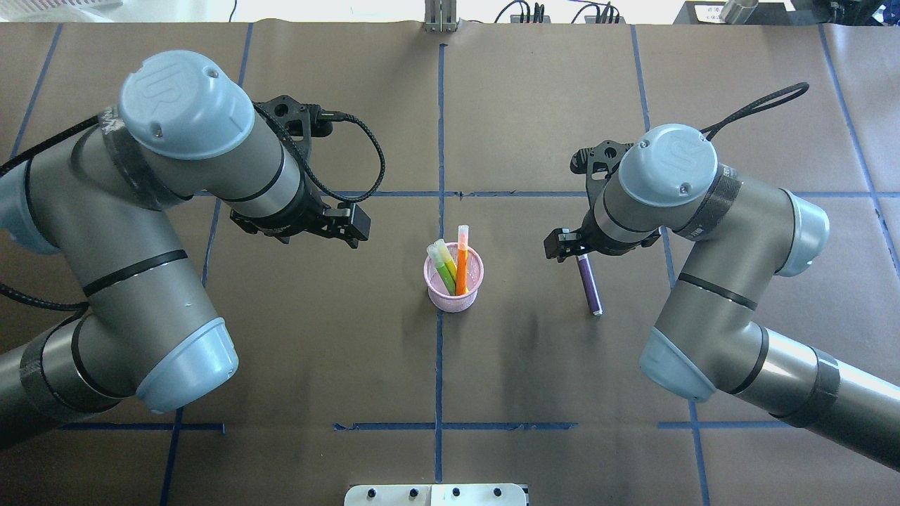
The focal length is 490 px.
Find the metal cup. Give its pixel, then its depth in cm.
(735, 12), 107.2 cm
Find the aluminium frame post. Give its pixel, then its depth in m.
(440, 15), 0.992 m
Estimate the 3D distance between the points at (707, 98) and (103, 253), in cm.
103.2
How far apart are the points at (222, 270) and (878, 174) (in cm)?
120.8
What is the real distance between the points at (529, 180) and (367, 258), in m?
0.328
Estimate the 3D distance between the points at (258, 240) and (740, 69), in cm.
100.1
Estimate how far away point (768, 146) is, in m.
0.938
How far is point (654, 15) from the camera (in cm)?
119.3
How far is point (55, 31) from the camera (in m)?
1.023
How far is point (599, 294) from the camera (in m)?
0.831
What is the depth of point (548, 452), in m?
0.743
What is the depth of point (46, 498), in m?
0.711
